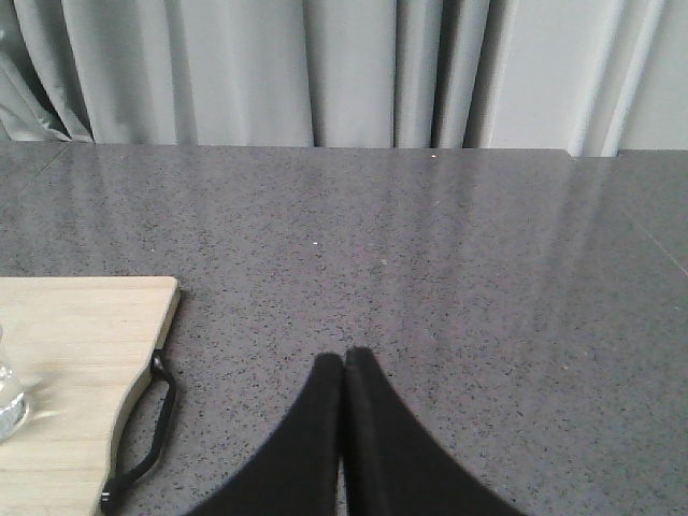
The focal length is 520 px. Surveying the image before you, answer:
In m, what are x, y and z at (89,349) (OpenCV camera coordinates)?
(-0.177, 0.071, 0.365)

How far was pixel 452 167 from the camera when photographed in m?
0.680

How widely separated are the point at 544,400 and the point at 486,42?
487 mm

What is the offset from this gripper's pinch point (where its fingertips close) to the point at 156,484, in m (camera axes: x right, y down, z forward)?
(-0.110, 0.104, 0.186)

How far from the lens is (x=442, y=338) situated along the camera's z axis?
0.411 m

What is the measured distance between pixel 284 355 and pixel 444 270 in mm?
178

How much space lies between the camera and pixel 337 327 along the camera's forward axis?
0.418 meters

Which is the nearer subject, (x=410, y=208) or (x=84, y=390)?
(x=84, y=390)

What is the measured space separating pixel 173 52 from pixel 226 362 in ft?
1.536

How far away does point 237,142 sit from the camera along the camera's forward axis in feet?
2.421

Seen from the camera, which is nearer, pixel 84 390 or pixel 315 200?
pixel 84 390

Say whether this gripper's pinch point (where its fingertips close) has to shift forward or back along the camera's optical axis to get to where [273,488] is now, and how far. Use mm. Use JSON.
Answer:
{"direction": "back", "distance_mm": 50}

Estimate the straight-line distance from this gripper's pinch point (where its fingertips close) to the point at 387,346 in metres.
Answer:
0.289

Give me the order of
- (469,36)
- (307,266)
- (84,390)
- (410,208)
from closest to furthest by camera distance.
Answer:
(84,390), (307,266), (410,208), (469,36)

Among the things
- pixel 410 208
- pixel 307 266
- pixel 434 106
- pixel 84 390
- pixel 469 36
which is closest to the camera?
pixel 84 390

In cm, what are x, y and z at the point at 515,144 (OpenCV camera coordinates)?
(23.4, -14.3, 73.9)

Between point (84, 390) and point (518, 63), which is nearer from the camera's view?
point (84, 390)

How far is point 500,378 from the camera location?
378 mm

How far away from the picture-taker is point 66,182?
614mm

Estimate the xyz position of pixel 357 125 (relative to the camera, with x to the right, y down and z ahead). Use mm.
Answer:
(13, -166, 718)

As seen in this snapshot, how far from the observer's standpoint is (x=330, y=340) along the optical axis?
0.406m

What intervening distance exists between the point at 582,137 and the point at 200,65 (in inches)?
20.41

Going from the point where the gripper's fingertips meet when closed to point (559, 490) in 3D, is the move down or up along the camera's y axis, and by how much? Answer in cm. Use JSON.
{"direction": "down", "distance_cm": 10.9}

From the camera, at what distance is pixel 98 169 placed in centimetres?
64.3

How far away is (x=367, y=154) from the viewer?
0.709m

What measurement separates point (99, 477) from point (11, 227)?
346mm

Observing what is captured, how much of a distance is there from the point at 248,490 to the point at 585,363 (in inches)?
14.99
